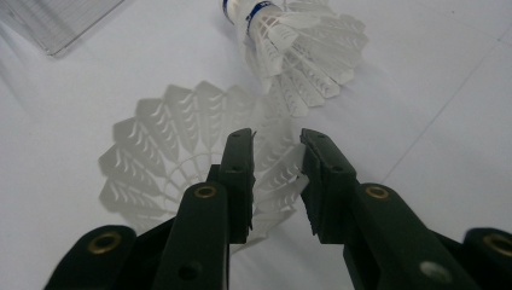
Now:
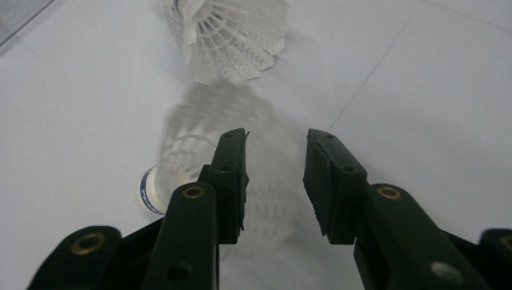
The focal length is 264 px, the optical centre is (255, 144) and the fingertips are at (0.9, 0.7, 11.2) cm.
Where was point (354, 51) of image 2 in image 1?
[424, 87]
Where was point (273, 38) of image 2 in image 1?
[342, 67]
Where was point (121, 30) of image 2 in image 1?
[183, 42]
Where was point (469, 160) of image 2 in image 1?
out of view
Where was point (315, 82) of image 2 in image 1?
[381, 117]
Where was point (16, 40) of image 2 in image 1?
[79, 43]
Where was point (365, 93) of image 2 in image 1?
[432, 132]
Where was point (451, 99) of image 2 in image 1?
out of view
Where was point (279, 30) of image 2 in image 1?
[350, 61]
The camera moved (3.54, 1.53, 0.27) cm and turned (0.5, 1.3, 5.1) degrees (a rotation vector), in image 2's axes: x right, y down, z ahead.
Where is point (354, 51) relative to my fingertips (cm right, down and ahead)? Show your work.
Same point in image 1: (424, 87)
Lens distortion: small
Corrected for the turn = (424, 87) rotated by (-0.5, -1.3, -5.1) degrees = (410, 76)
Shift in x = 410 - 354 = 56 px
Pixels from centre = 410 - 255 = 155 px
Depth = (focal length × move right - pixels from centre × move ahead) / shift = (264 × 3.54 - 155 × 0.27) / 56 = (934.56 - 41.85) / 56 = 892.71 / 56 = 15.9 cm
Right of the camera = (x - centre x) × depth / focal length = (354 - 255) × 15.9 / 264 = 6.0 cm
Down from the camera = (y - centre y) × depth / focal length = (51 - 144) × 15.9 / 264 = -5.6 cm
Offset = (right, down, depth) - fingertips = (6.0, -5.6, 15.9) - (0.9, 0.7, 11.2) = (5.1, -6.3, 4.7) cm
Is that point where the fingertips would close? no
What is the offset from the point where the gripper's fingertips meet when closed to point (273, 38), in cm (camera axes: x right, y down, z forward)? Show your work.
Same point in image 1: (342, 67)
Lens distortion: small
Corrected for the turn = (342, 67) rotated by (-0.5, -1.3, -5.1) degrees = (328, 63)
Shift in x = 328 - 273 = 55 px
Pixels from centre = 328 - 255 = 73 px
Depth = (focal length × move right - pixels from centre × move ahead) / shift = (264 × 3.54 - 73 × 0.27) / 55 = (934.56 - 19.71) / 55 = 914.85 / 55 = 16.6 cm
Right of the camera = (x - centre x) × depth / focal length = (273 - 255) × 16.6 / 264 = 1.1 cm
Down from the camera = (y - centre y) × depth / focal length = (38 - 144) × 16.6 / 264 = -6.7 cm
Offset = (right, down, depth) - fingertips = (1.1, -6.7, 16.6) - (0.9, 0.7, 11.2) = (0.2, -7.4, 5.4) cm
Is that point where the fingertips would close? no
